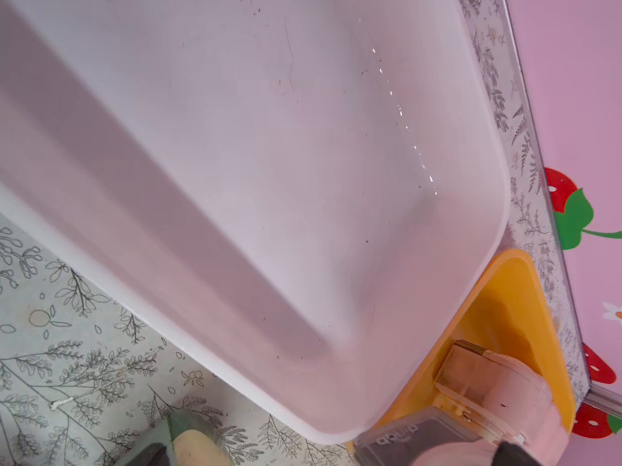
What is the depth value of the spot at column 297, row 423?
19.9 centimetres
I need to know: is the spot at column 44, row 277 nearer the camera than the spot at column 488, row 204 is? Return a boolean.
true
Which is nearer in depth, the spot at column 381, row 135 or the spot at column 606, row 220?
the spot at column 381, row 135
